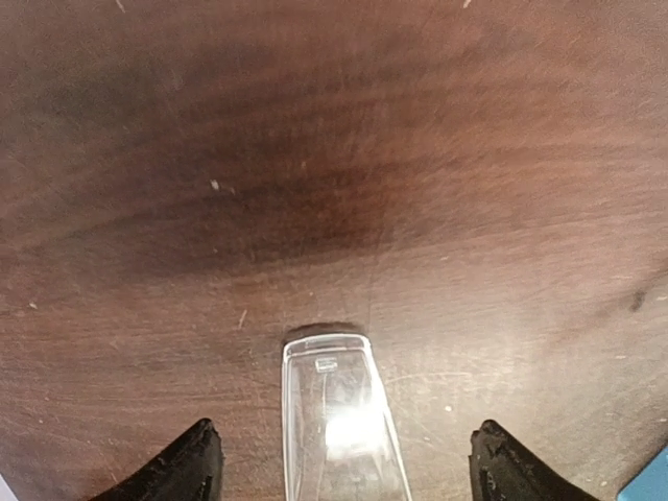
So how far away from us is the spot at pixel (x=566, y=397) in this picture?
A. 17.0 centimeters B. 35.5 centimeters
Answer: A
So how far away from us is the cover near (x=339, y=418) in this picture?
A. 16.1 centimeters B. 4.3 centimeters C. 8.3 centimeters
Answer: A
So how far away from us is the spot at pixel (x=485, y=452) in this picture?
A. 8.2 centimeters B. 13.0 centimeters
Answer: A
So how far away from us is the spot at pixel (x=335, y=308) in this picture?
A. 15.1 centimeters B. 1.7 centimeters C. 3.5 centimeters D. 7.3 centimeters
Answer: A
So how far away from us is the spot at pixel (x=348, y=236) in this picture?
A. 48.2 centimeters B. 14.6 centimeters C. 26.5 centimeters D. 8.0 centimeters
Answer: B
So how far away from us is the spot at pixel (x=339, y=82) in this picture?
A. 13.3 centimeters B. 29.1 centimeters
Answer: A
